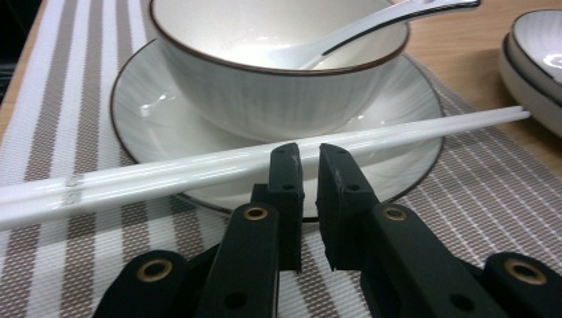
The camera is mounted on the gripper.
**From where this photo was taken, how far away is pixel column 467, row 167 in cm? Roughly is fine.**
Pixel column 467, row 167 is at a depth of 17 centimeters.

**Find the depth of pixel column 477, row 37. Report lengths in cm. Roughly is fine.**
The distance between the camera and pixel column 477, row 37 comes out to 30 centimeters.

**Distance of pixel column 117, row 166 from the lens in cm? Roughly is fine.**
Pixel column 117, row 166 lies at roughly 16 centimeters from the camera.

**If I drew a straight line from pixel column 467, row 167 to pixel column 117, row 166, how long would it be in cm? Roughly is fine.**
Straight-line distance, pixel column 467, row 167 to pixel column 117, row 166: 20 centimeters.

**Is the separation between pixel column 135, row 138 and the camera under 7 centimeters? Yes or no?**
No

